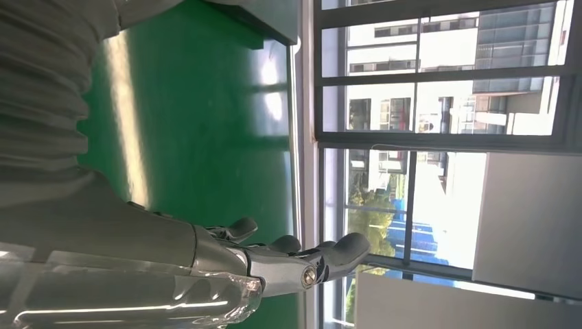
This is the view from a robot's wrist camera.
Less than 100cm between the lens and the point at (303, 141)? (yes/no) no
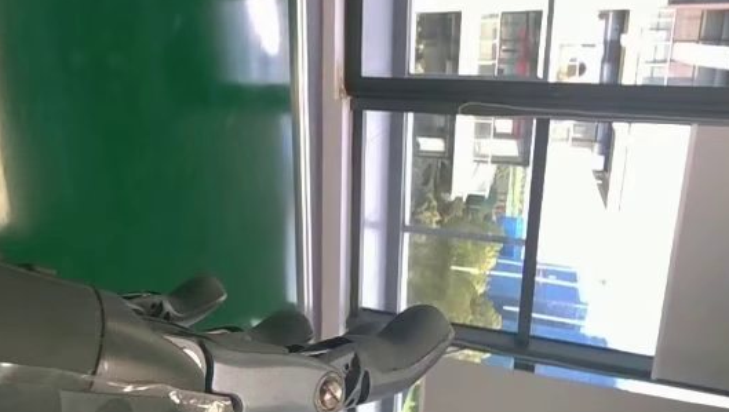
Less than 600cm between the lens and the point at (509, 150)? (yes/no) yes
